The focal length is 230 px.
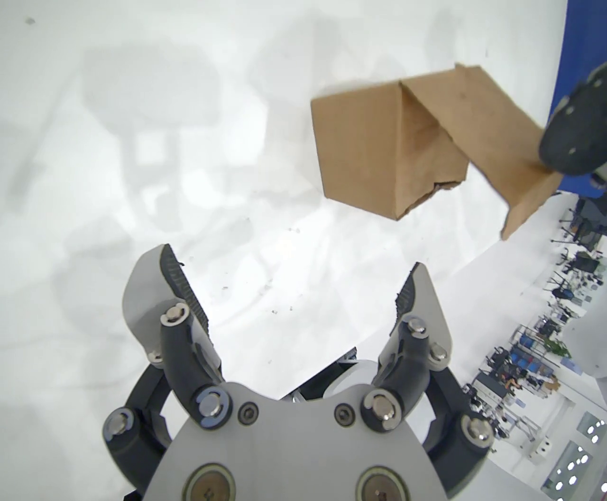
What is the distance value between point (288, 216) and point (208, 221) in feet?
0.224

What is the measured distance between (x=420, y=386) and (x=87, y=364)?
0.224 meters

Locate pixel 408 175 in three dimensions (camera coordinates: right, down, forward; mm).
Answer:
(71, -50, 140)

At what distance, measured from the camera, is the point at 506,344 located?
5.735 m

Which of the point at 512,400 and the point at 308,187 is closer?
the point at 308,187

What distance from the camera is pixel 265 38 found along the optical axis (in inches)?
5.47

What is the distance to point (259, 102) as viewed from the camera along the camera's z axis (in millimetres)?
154

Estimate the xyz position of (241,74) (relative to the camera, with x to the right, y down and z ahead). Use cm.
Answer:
(-3.5, -11.7, 14.1)

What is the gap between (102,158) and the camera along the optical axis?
0.124 meters

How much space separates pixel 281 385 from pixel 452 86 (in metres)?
0.339

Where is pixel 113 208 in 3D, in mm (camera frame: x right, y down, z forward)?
(-113, -29, 136)

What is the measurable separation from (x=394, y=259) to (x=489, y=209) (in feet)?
0.886

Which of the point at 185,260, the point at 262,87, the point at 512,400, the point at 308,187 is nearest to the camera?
the point at 262,87

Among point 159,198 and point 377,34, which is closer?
point 159,198

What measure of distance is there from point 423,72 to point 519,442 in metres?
9.031

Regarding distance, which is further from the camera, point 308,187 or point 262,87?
point 308,187

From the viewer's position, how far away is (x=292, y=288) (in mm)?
241

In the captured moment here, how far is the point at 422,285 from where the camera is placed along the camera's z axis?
100 millimetres

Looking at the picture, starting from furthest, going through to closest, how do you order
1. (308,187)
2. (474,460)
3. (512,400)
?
(512,400)
(308,187)
(474,460)

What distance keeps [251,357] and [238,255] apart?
0.129 meters

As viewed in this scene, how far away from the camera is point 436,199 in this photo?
312 mm

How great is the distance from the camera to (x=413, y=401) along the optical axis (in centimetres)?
6.0

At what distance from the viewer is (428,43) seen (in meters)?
0.201
